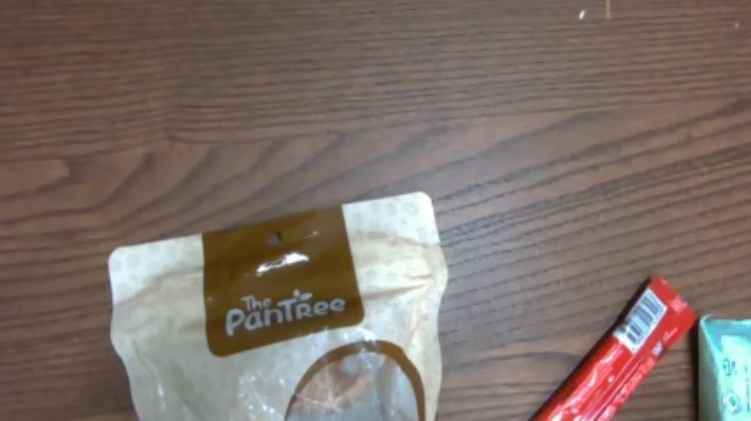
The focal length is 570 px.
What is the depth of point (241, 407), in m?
0.252
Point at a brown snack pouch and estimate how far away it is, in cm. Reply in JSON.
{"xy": [276, 316], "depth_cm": 25.7}
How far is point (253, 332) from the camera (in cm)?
25.3
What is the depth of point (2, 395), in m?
0.260
